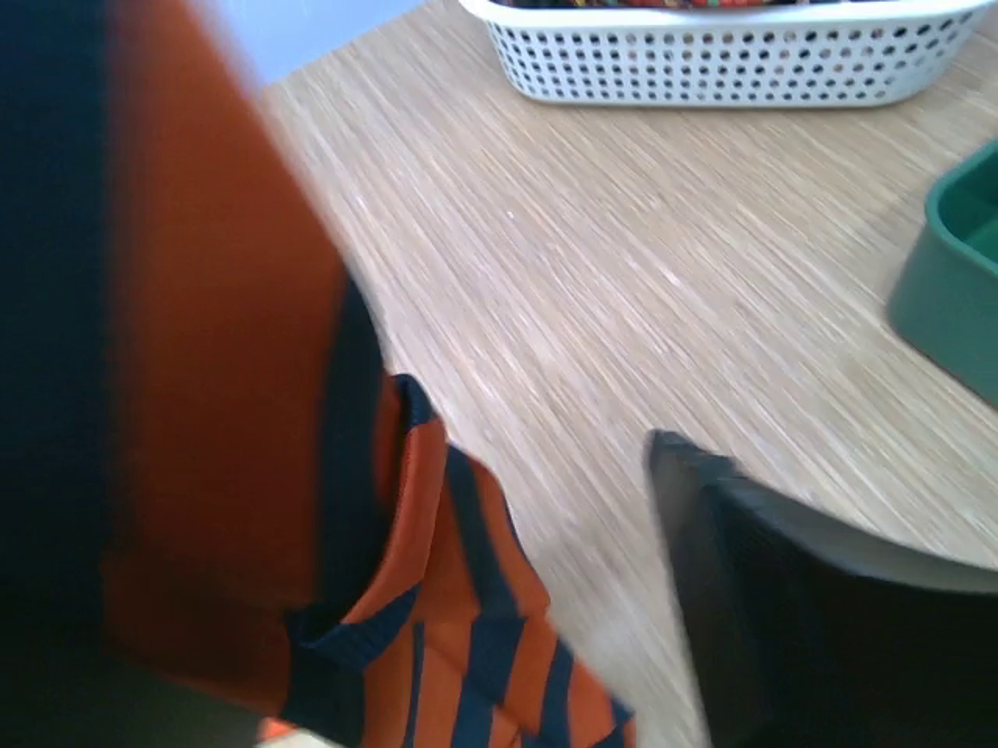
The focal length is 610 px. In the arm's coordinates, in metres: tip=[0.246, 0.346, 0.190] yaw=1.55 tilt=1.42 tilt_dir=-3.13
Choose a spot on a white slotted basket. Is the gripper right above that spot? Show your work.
White slotted basket: pixel (844, 53)
Where the gripper would land: (559, 593)
Offset right in the picture: about 0.191 m
Offset up in the picture: about 0.292 m
Picture right, in the arm's axes = (cos(yaw), sin(yaw)) = (cos(1.55), sin(1.55)) = (0.021, 1.000)
Picture up, in the arm's axes = (-sin(yaw), cos(yaw)) = (-1.000, 0.021)
Move = offset right * picture right + offset up * picture up = 0.191 * (0.021, 1.000) + 0.292 * (-1.000, 0.021) = (-0.288, 0.197) m
Goal = tip + move = (0.246, 0.346) + (-0.288, 0.197) = (-0.042, 0.543) m
Distance to move = sqrt((-0.288)^2 + 0.197^2) = 0.349 m
Lined up (within 0.02 m)? 0.349 >= 0.02, so no
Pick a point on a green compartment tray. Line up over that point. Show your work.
Green compartment tray: pixel (944, 299)
Where the gripper would land: (559, 593)
Offset right in the picture: about 0.189 m
Offset up in the picture: about 0.113 m
Picture right, in the arm's axes = (cos(yaw), sin(yaw)) = (cos(1.55), sin(1.55)) = (0.021, 1.000)
Picture up, in the arm's axes = (-sin(yaw), cos(yaw)) = (-1.000, 0.021)
Move = offset right * picture right + offset up * picture up = 0.189 * (0.021, 1.000) + 0.113 * (-1.000, 0.021) = (-0.109, 0.191) m
Goal = tip + move = (0.246, 0.346) + (-0.109, 0.191) = (0.137, 0.537) m
Distance to move = sqrt((-0.109)^2 + 0.191^2) = 0.220 m
Lined up to begin with (within 0.02 m)? 0.220 >= 0.02, so no
